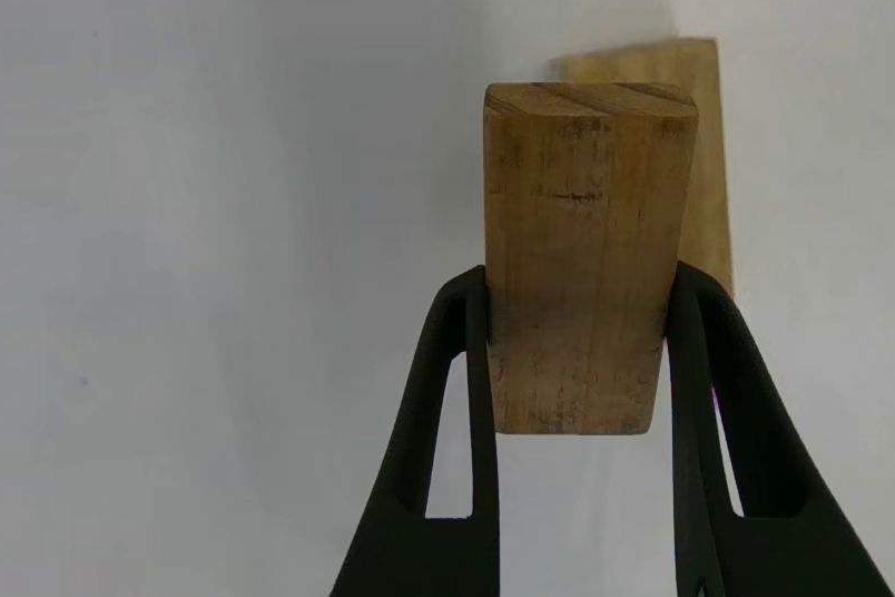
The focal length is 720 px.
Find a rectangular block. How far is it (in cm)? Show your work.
Location: (583, 250)
Opposite edges: (485, 258), (676, 258)
Size in pixels = 676 - 485 = 191 px
True size: about 3.2 cm
Depth = focal length * true size / size in pixels = 720 * 3.2 / 191 = 12.1 cm
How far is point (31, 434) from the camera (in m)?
0.232
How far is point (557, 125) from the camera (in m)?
0.110
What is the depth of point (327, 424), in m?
0.238
